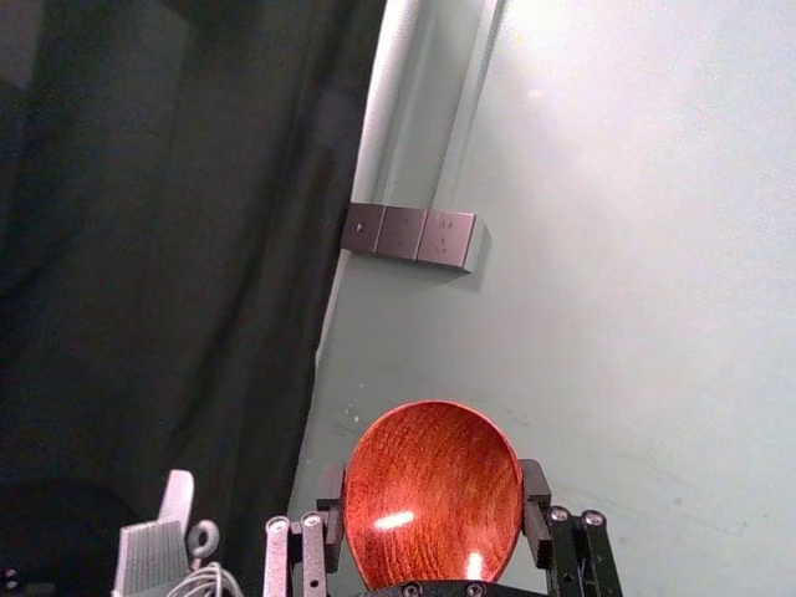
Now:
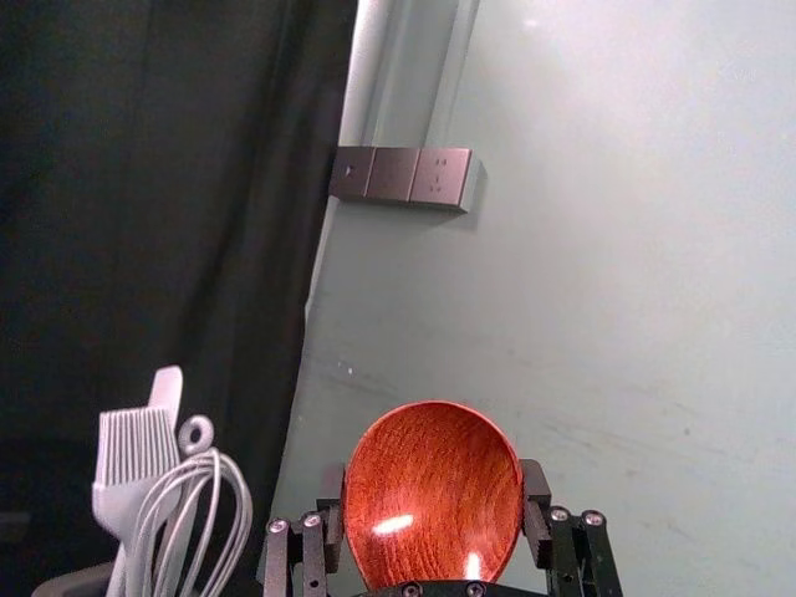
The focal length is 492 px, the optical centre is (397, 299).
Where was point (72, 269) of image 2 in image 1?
[98, 322]
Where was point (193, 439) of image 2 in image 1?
[200, 542]
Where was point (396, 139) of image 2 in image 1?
[404, 200]
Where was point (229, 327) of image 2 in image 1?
[242, 373]
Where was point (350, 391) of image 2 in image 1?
[356, 438]
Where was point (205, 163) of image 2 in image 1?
[224, 221]
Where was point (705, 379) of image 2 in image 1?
[696, 452]
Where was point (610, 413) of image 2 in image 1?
[603, 478]
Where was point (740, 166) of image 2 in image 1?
[731, 245]
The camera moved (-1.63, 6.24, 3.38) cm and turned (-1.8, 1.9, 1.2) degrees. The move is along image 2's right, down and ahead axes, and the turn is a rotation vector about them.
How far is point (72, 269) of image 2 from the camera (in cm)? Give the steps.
Same point in image 1: (98, 322)
Lens distortion: small
With the camera's turn undone = (98, 322) rotated by (1.8, -1.9, -1.2) degrees = (76, 313)
Disparity in y = 313 - 269 = 44 px
Pixels from centre = 313 - 299 = 14 px
Depth = (focal length * move down - pixels from centre * move ahead) / disparity = (492 * 6.24 - 14 * 3.38) / 44 = (3070.08 - 47.32) / 44 = 3022.76 / 44 = 68.7 cm
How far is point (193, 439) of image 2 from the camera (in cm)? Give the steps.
Same point in image 1: (200, 542)
Lens distortion: small
With the camera's turn undone = (200, 542) rotated by (1.8, -1.9, -1.2) degrees = (189, 530)
Disparity in y = 530 - 439 = 91 px
Pixels from centre = 530 - 299 = 231 px
Depth = (focal length * move down - pixels from centre * move ahead) / disparity = (492 * 6.24 - 231 * 3.38) / 91 = (3070.08 - 780.78) / 91 = 2289.3 / 91 = 25.2 cm
